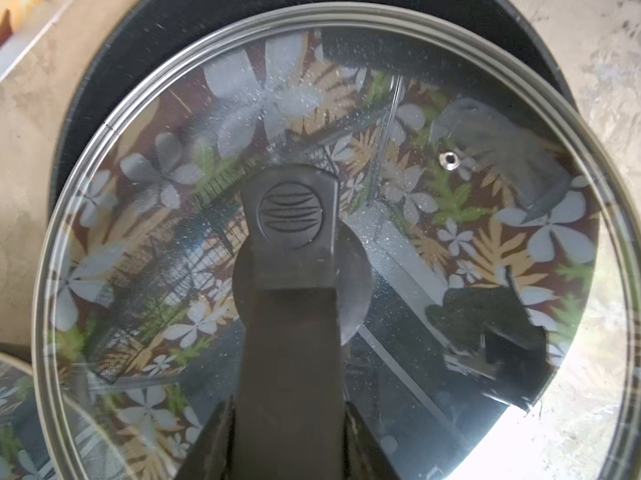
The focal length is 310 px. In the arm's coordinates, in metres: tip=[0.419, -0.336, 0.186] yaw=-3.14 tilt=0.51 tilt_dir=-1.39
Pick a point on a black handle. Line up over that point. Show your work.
Black handle: pixel (293, 215)
Spot straight below the gripper: (289, 421)
Error right in the picture ~ 0.000 m
Error up in the picture ~ 0.061 m
Picture right, in the arm's axes = (cos(yaw), sin(yaw)) = (cos(-3.14), sin(-3.14)) = (-1.000, -0.002)
Picture up, in the arm's axes = (-sin(yaw), cos(yaw)) = (0.002, -1.000)
Move = error right * picture right + error up * picture up = 0.000 * (-1.000, -0.002) + 0.061 * (0.002, -1.000) = (0.000, -0.061) m
Goal = tip + move = (0.419, -0.336) + (0.000, -0.061) = (0.419, -0.397) m
Length of the move = sqrt(0.000**2 + (-0.061)**2) = 0.061 m
Lined up before the move (within 0.02 m)? 0.061 >= 0.02, so no
